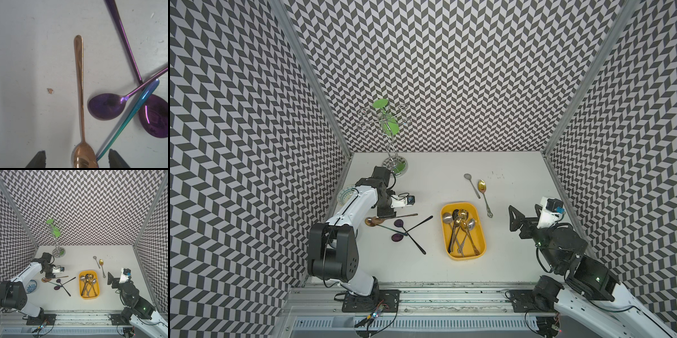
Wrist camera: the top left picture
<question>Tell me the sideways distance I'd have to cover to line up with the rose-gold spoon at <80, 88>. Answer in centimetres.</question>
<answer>Estimate: 1.3 centimetres right.</answer>
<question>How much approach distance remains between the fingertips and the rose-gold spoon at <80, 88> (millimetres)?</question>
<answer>Approx. 84 millimetres.</answer>
